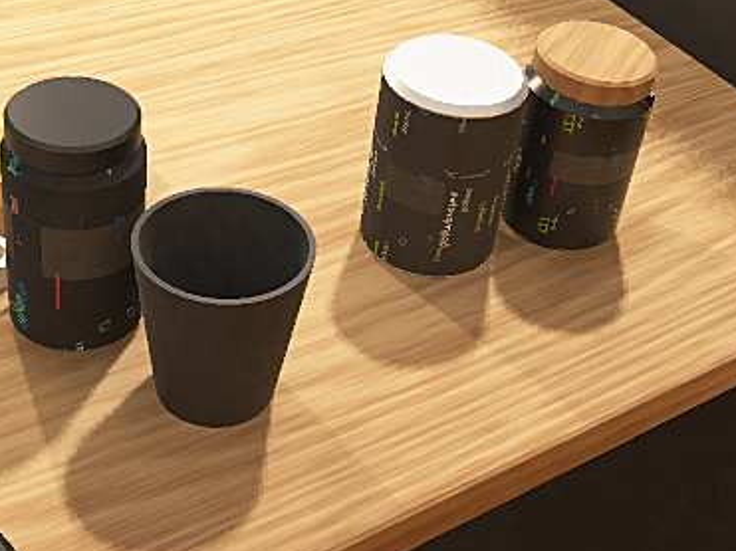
Not the pixel distance, the real one: how far is the can @ (441, 153) from point (102, 260)? Use a full sentence. Answer: The distance from the can @ (441, 153) to point (102, 260) is 17.1 centimeters.
For point (356, 159) and the can @ (441, 153), whose distance to the camera is larger? Use a full sentence. Answer: In terms of distance to the camera, between point (356, 159) and the can @ (441, 153) the larger belongs to point (356, 159).
please estimate depth for point (201, 262)
Use a full sentence. Answer: The camera is separated from point (201, 262) by 61.8 centimeters.
Between point (465, 167) and point (383, 175), how far is it? Use a full sentence. Answer: As the crow flies, point (383, 175) to point (465, 167) is 4.6 centimeters.
Which object has the greater depth, point (594, 234) or point (270, 353)? Use a full sentence. Answer: Of point (594, 234) and point (270, 353), the more distant from the viewpoint is point (594, 234).
Checking: how far is point (383, 175) from my camera right now? Use a full sentence. Answer: From where the picture was taken, point (383, 175) is about 67.6 centimeters away.
Say the depth of point (465, 167). Use a full sentence. Answer: In camera coordinates, point (465, 167) has a depth of 65.4 centimeters.
how far between point (201, 262) and point (270, 353)
Use a full sentence. Answer: The estimated distance from point (270, 353) to point (201, 262) is 6.4 centimeters.
